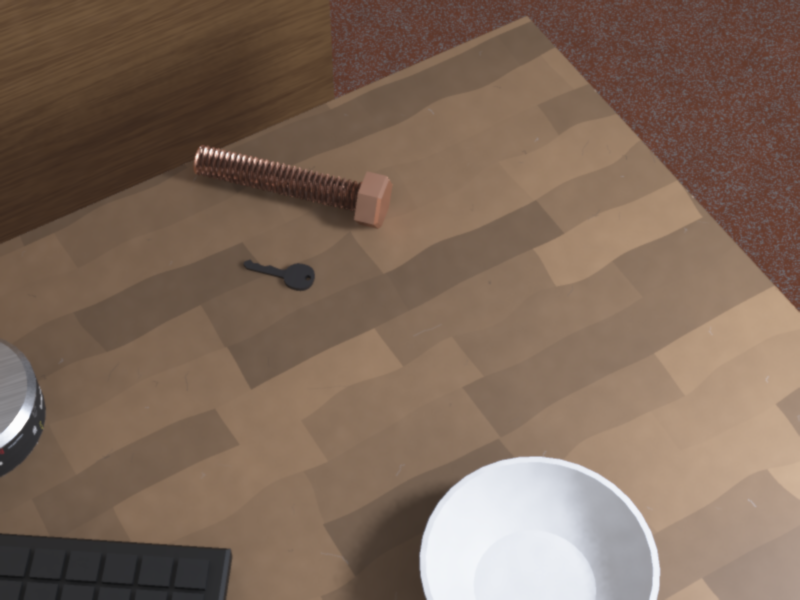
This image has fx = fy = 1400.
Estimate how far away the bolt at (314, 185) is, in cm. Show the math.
True span ≈ 12.7 cm
Opposite edges: (194, 158), (388, 203)
Apparent span = √((388 − 194)² + (203 − 158)²) = 199 px
Depth = focal length × true span ÷ apparent span = 1400 × 12.7 ÷ 199 = 89.3 cm
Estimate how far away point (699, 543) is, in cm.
75.7
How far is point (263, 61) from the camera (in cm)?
137.0
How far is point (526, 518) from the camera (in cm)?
75.6
